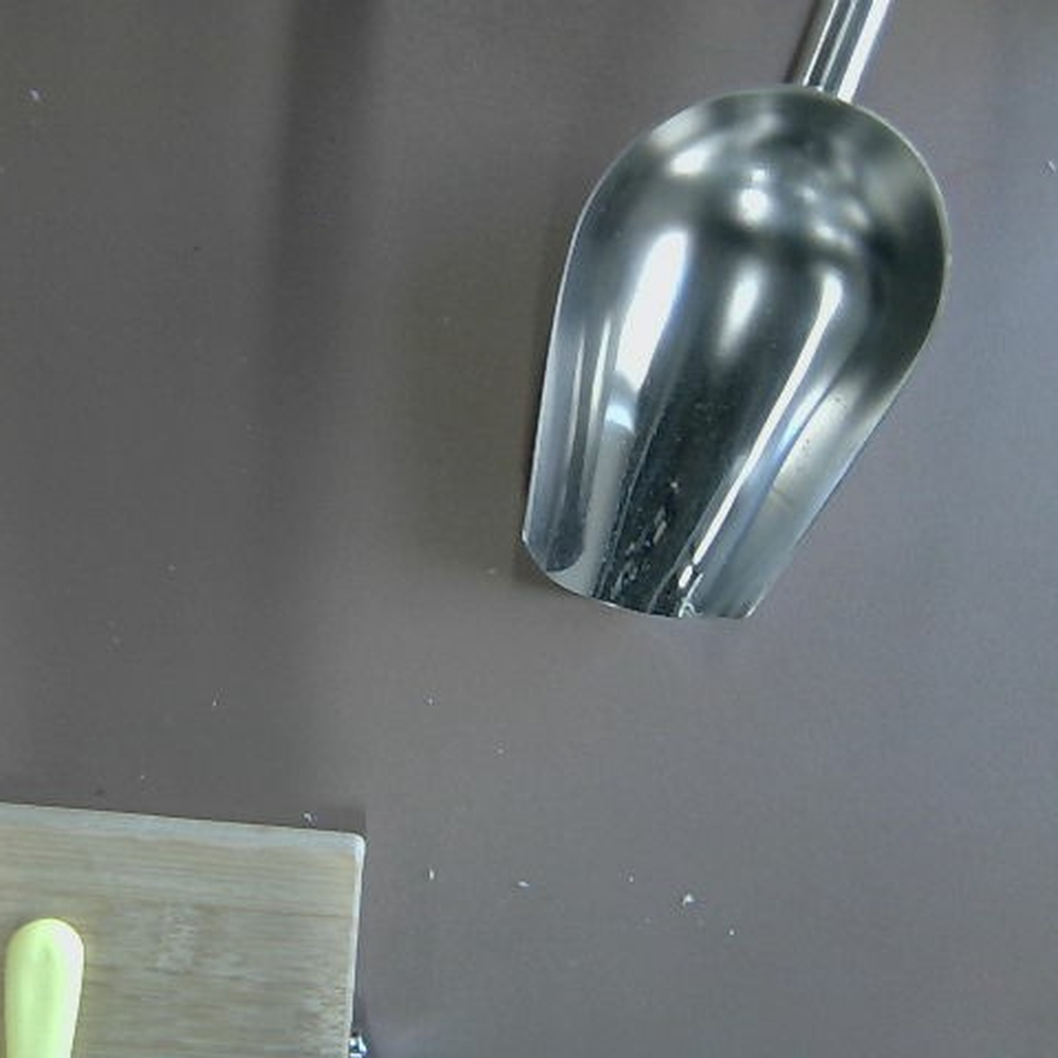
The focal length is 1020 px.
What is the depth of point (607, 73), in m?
0.299
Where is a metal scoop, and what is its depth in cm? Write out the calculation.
Location: (737, 355)
Edges: (568, 259), (921, 344)
Size in pixels = sqrt((921 - 568)^2 + (344 - 259)^2) = 363 px
True size: about 9.6 cm
Depth = focal length * true size / size in pixels = 1020 * 9.6 / 363 = 27.0 cm
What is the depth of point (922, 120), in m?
0.298
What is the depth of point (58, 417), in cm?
31.1
